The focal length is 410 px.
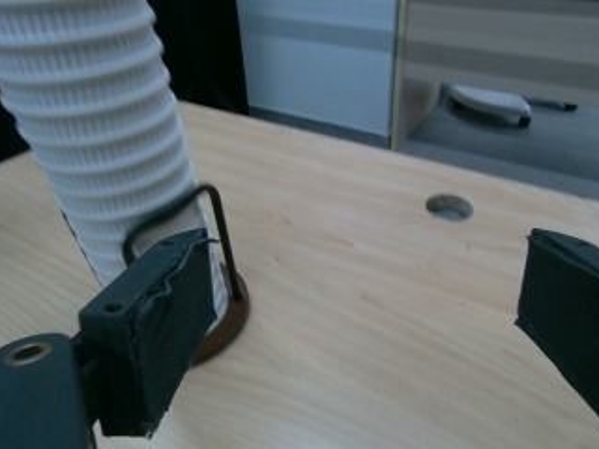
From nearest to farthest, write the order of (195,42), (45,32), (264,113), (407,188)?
1. (45,32)
2. (407,188)
3. (195,42)
4. (264,113)

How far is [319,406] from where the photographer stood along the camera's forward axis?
0.880ft

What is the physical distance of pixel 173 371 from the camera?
0.077 metres

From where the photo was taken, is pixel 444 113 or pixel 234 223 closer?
pixel 234 223

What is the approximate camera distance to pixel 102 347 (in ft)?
0.214

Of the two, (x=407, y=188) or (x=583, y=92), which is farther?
(x=583, y=92)

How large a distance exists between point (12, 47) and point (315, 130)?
171.2cm

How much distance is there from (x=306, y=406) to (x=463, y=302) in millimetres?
152

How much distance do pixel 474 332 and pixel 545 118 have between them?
195.2cm

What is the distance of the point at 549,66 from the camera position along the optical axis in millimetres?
1235

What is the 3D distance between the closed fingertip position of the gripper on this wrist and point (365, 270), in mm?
256

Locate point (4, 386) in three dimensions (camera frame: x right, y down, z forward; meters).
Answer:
(-0.039, 0.021, 0.056)

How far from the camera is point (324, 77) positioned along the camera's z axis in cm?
165.8

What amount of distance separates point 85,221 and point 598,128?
2164 millimetres

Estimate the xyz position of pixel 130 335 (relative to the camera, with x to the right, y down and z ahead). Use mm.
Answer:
(-26, 17, 65)

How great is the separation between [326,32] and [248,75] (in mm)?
459

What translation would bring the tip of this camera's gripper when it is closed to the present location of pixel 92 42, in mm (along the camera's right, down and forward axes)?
(-104, -83, 65)

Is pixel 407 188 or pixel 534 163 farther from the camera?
pixel 534 163

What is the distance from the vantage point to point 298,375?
28.7 cm

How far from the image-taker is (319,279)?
0.358 meters

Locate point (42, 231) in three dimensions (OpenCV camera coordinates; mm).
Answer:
(-268, 7, 445)

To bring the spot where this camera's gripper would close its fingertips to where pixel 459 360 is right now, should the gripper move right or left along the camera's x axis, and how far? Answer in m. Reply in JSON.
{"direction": "right", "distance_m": 0.098}

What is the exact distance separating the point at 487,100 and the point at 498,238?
169.2 centimetres

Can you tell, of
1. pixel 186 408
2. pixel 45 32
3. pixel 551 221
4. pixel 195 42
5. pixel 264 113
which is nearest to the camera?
pixel 45 32

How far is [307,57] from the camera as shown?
5.402 feet

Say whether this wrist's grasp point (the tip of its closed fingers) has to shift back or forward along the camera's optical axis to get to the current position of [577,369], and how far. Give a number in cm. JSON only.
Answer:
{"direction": "back", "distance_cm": 3.7}

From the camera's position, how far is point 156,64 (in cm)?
20.6
